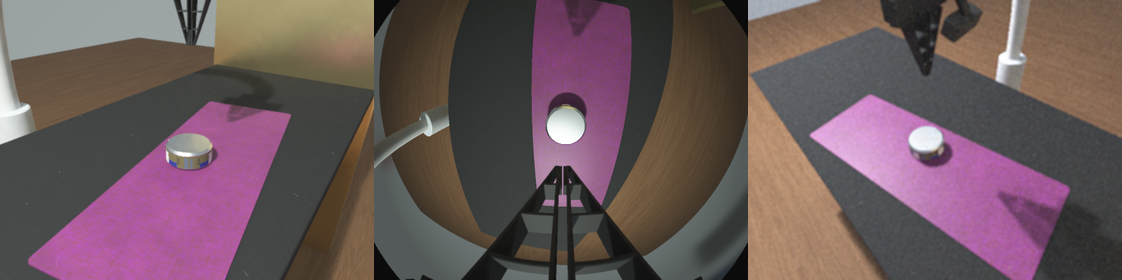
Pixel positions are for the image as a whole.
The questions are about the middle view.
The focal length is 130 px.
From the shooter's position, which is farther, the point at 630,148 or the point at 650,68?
the point at 630,148

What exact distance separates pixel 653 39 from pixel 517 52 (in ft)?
1.10

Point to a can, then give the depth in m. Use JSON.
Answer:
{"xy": [566, 125], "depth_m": 0.266}

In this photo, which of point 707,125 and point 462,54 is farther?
point 707,125

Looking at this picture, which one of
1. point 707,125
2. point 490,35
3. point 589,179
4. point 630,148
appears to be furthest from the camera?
point 707,125

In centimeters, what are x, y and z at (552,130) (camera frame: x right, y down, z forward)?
(-1.7, -2.0, 27.1)

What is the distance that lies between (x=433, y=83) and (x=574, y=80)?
1.63 m

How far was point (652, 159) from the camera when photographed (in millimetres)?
1184

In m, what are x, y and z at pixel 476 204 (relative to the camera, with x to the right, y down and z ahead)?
(-0.372, 0.285, 0.454)

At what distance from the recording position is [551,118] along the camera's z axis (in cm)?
26.1

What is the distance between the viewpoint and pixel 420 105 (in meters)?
0.96

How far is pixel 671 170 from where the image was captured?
1248 mm

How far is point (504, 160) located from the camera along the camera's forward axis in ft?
1.15

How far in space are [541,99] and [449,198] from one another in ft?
8.71

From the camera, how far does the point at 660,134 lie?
106.2cm

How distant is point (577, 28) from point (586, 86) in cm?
13.5

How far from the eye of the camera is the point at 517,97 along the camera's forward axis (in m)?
0.28

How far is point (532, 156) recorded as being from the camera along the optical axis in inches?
13.45
